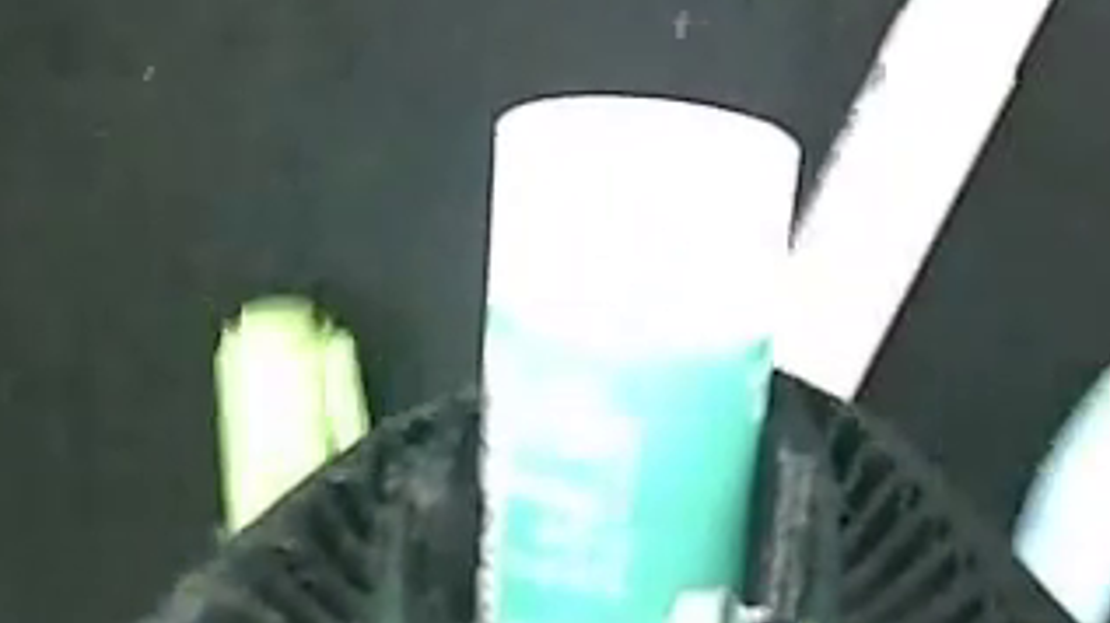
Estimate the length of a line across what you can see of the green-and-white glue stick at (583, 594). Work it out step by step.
Actual size: about 2.0 cm
Opposite edges: (480, 588), (735, 605)
Size in the image = sqrt((735 - 480)^2 + (605 - 588)^2) = 256 px
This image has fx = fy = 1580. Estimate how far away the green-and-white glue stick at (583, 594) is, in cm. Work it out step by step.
Distance = focal length * actual size / size in the image = 1580 * 2.0 / 256 = 12.3 cm
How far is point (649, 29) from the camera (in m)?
0.173
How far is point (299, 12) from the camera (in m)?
0.171
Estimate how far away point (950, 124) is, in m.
0.175
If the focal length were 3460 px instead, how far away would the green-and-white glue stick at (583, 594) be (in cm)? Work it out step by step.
Distance = focal length * actual size / size in the image = 3460 * 2.0 / 256 = 27.0 cm
